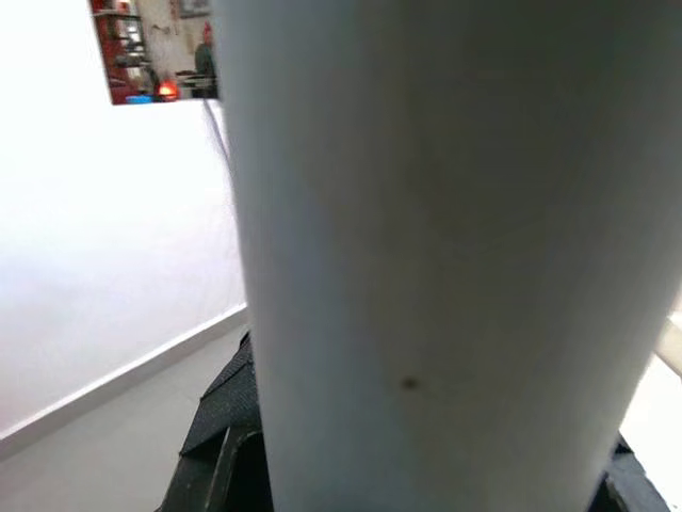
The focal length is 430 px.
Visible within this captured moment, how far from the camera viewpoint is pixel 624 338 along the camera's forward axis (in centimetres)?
4.8

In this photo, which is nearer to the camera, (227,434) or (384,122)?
(384,122)

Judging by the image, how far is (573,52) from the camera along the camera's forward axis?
1.39 inches

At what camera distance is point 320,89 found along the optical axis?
0.124ft

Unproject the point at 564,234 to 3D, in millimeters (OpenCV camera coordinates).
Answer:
(21, -1, 41)

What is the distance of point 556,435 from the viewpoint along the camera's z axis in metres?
0.053

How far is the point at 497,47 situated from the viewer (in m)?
0.035

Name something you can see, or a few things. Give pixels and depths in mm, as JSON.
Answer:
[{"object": "leg", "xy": [448, 256], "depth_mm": 41}]

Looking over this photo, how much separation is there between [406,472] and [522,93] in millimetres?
45

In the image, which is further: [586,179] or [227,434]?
[227,434]

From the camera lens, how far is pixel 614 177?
39 millimetres

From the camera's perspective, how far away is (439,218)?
40mm

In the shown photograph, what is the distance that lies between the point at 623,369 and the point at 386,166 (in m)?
0.038

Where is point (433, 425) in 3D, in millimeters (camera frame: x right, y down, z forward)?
(10, 21, 50)

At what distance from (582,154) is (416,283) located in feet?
0.062

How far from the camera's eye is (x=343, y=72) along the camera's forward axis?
0.037m

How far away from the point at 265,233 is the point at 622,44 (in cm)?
3.7
